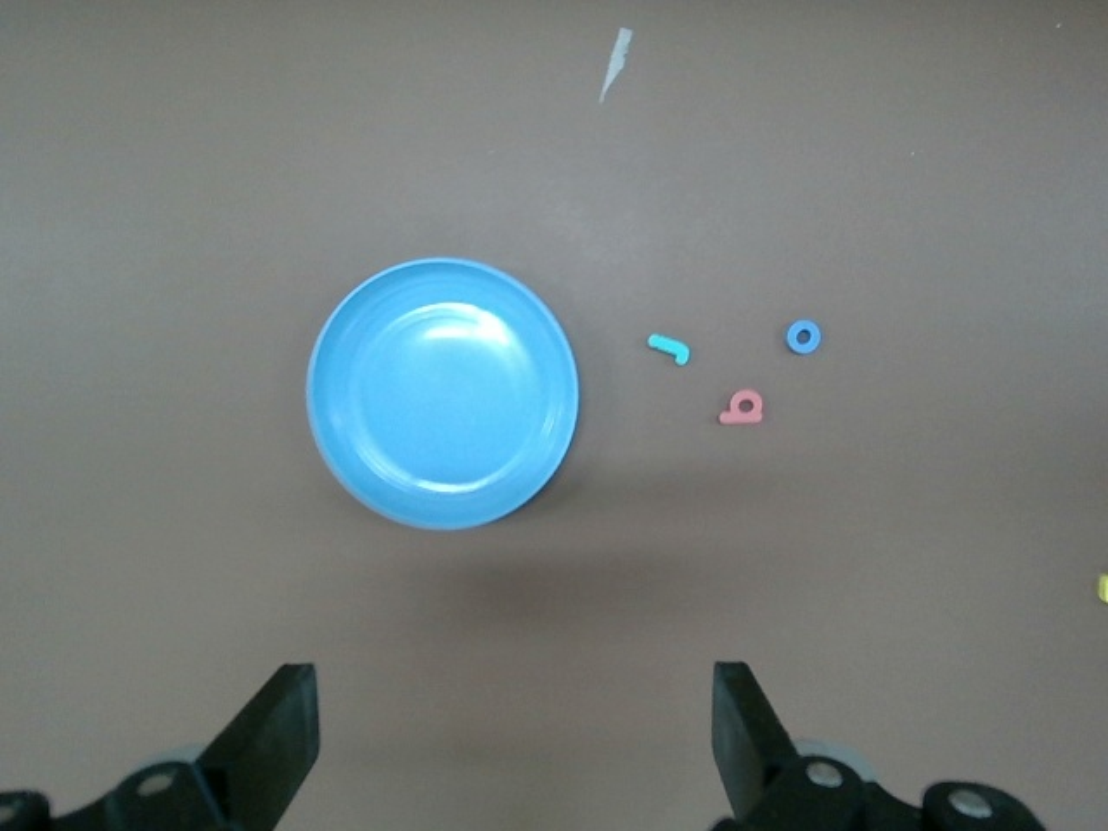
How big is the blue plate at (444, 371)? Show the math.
True size ≈ 19.9 cm
Edges: (442, 258), (442, 528)
Size in pixels = 528 - 258 = 270 px
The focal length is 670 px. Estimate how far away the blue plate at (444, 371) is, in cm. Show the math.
Distance from the camera = focal length · true size / size in pixels = 670 · 19.9 / 270 = 49.4 cm
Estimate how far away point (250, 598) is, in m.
0.529
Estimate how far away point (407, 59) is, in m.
0.484
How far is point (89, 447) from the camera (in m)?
0.516
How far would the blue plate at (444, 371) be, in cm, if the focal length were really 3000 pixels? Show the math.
Distance from the camera = focal length · true size / size in pixels = 3000 · 19.9 / 270 = 221.1 cm
